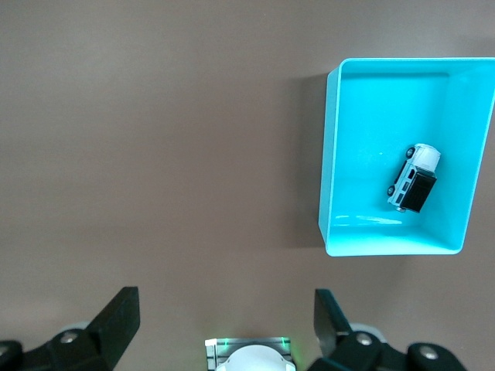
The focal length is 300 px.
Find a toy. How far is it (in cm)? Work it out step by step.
Pixel: (407, 193)
Edge pixels: (399, 211), (430, 146)
Apparent size = √((430 − 399)² + (211 − 146)²) = 72 px
True size ≈ 13.2 cm
Depth = focal length × true size / apparent size = 300 × 13.2 / 72 = 55.0 cm
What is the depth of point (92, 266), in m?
0.634
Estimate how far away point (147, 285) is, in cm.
64.8
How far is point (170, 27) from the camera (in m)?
0.506
